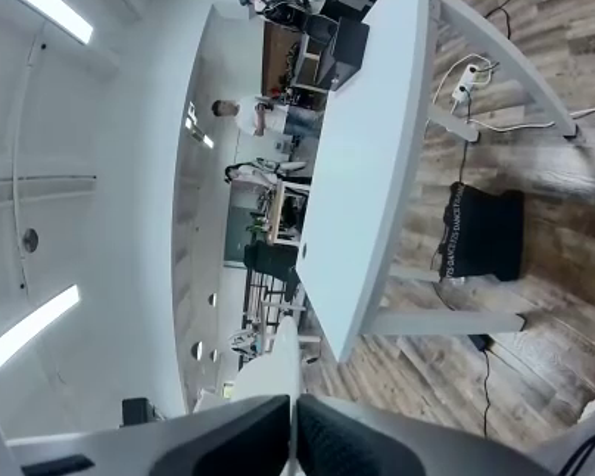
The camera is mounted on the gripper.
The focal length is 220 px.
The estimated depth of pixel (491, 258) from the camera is 706 mm.
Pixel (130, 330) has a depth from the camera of 2656 mm.
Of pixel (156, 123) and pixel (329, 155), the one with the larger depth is pixel (156, 123).
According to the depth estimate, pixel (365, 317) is 412 mm from the camera.
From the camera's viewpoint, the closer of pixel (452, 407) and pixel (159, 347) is pixel (452, 407).
